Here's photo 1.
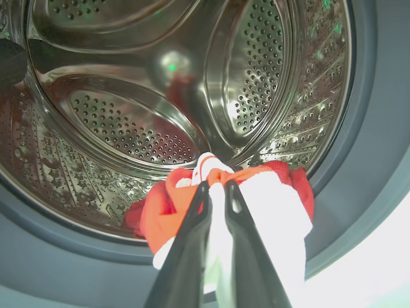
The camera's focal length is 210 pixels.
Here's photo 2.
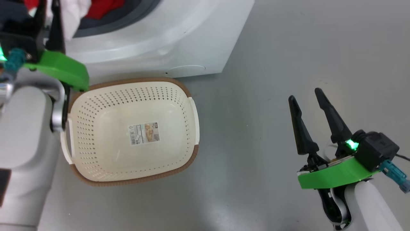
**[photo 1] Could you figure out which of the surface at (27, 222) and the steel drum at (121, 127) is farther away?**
The steel drum at (121, 127).

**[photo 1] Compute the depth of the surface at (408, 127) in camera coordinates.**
Around 10.5 cm.

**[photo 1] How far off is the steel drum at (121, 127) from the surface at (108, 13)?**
Around 20.0 cm.

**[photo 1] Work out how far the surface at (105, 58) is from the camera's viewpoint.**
Around 37.1 cm.

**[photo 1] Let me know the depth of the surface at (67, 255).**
Around 20.1 cm.

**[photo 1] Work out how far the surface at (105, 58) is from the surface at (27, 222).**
Around 29.1 cm.

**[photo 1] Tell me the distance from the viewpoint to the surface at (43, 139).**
Around 34.1 cm.

